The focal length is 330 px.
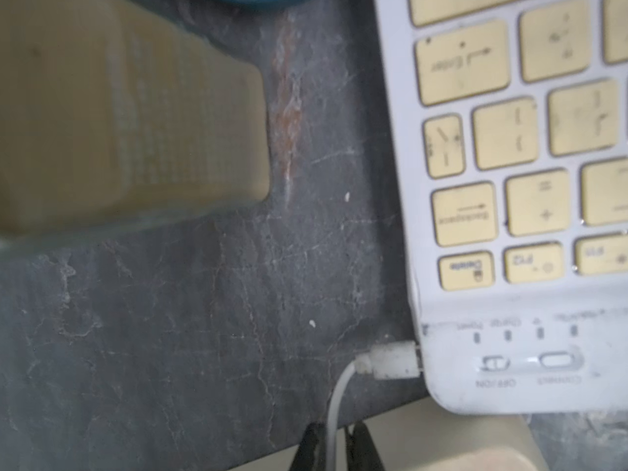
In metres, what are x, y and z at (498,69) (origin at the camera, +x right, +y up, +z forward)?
(0.044, 0.037, 0.077)

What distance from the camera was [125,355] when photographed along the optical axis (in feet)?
0.524

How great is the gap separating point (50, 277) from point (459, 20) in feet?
0.633

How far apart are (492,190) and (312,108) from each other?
0.062 metres

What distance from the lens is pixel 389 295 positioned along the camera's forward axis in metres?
0.114

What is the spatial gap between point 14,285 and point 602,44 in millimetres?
245

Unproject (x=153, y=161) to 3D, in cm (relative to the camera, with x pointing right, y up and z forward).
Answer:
(-3.1, 1.3, 6.7)

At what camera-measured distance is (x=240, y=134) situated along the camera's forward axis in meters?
0.096

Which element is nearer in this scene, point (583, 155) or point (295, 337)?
point (583, 155)

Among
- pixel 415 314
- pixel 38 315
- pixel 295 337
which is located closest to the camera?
pixel 415 314

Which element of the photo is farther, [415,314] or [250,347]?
[250,347]

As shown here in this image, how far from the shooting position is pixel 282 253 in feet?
0.407

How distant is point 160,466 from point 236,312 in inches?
3.71

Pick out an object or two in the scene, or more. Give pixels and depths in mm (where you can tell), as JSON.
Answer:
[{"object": "white keyboard", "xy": [611, 152], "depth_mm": 74}, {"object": "thin white cable", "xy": [336, 397]}, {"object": "white plug", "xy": [391, 362], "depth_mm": 97}]

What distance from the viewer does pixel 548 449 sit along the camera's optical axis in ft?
0.344

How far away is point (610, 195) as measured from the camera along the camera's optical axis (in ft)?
0.246

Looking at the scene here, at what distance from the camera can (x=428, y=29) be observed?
80mm

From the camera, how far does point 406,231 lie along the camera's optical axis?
3.56 inches
